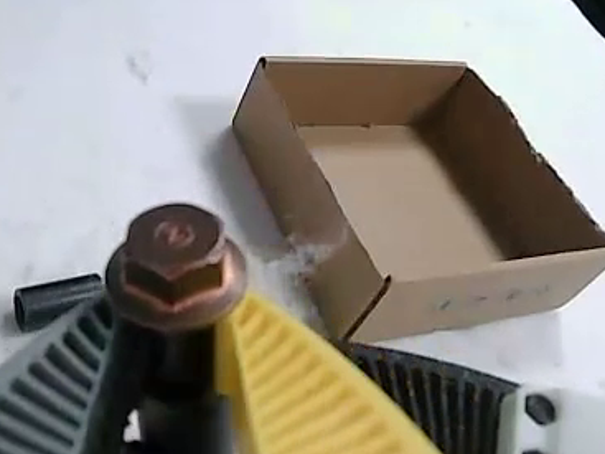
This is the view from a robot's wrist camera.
### Would a computed width ratio of the copper bolt @ column 177, row 273 over the box @ column 393, row 165 above one be a mistake?
Yes

### With a single light equally far from each, which of the copper bolt @ column 177, row 273 or the box @ column 393, row 165 would shade a tinier patch of the surface behind it?
The copper bolt

### Suppose the copper bolt @ column 177, row 273 gets flicked horizontally so it crosses the whole picture before leaving. Does it go left or right?
Right

